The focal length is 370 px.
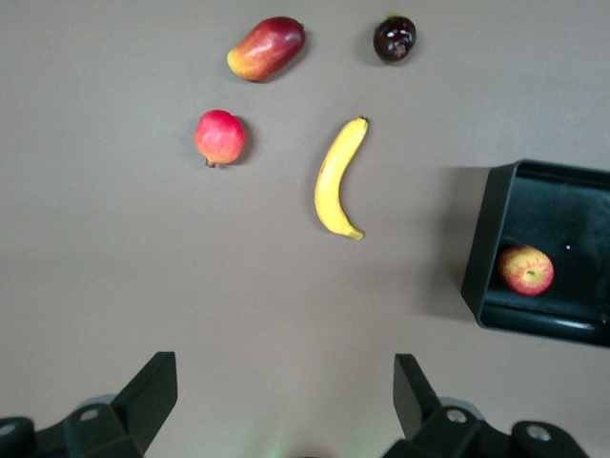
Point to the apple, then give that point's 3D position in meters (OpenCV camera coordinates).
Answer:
[525,271], at (0.321, 0.056, 0.541)

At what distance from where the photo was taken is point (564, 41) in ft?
1.787

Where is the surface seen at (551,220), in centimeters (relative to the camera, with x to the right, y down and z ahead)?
(39.1, -2.0, 58.9)

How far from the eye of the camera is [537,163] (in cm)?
48.3

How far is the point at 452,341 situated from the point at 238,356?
0.381 m

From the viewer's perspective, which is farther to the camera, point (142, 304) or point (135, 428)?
point (142, 304)

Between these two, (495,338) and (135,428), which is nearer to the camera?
(135,428)

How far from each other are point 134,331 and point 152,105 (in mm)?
406

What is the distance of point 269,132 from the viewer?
1.975 feet

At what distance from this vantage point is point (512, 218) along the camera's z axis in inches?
23.35

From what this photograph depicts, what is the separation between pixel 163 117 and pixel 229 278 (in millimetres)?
291

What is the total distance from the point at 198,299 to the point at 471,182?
50.4cm

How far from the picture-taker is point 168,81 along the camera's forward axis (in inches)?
23.59

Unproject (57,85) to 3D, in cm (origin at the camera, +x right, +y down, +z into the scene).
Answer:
(-41.9, -24.7, 61.3)

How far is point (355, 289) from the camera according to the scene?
63.6 cm

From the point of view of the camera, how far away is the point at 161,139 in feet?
2.022

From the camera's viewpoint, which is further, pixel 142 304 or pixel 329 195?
pixel 142 304

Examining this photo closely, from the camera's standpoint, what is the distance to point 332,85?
0.581 meters
